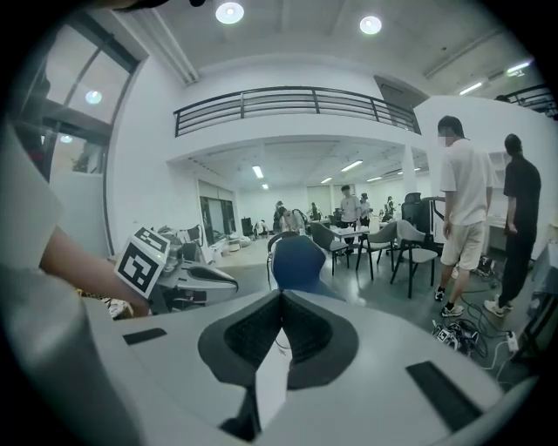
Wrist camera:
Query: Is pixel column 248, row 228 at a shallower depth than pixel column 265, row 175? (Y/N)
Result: N
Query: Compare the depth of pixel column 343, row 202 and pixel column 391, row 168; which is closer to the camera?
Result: pixel column 343, row 202
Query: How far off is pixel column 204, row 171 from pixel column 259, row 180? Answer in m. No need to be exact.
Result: 2.5
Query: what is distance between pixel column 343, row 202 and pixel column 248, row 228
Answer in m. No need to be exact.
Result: 4.6
